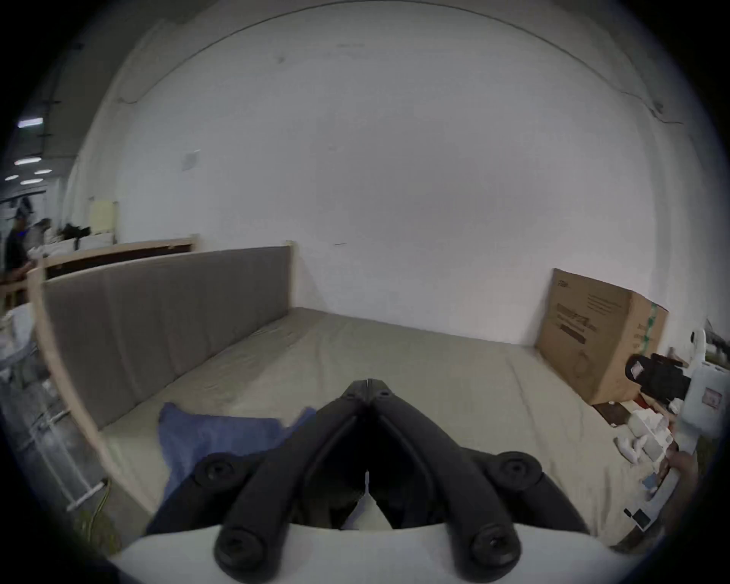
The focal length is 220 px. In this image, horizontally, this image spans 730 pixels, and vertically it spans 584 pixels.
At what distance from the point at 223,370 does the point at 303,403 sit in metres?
0.283

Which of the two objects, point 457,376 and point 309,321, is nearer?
point 457,376

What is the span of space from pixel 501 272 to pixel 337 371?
974 mm

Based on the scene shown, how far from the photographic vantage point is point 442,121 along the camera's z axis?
89.4 cm

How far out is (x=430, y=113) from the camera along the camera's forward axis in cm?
89.2

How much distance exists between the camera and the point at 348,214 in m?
1.093

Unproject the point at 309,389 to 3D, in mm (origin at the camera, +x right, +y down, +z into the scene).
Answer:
(-160, 275, 567)

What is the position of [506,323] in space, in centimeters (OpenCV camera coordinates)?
(81.6, 17.7, 107.2)

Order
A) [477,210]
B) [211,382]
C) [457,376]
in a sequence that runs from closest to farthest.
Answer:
[211,382] < [457,376] < [477,210]

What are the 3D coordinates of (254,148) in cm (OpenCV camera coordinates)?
(-71.1, -93.0, 107.3)

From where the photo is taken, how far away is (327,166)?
3.439 feet

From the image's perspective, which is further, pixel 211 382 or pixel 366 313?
pixel 366 313

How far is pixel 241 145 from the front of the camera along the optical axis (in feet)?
3.531

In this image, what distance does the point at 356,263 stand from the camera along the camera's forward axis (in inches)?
45.07

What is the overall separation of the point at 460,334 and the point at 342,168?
1122 millimetres

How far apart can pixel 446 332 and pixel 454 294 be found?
0.217 metres

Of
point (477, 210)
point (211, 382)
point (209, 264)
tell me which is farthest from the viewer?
point (477, 210)

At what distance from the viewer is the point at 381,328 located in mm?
1100

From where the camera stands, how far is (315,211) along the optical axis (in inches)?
43.89

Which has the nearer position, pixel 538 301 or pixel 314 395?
pixel 314 395

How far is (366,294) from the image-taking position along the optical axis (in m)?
1.171

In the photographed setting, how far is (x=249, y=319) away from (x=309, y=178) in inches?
31.97

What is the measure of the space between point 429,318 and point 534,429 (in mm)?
781
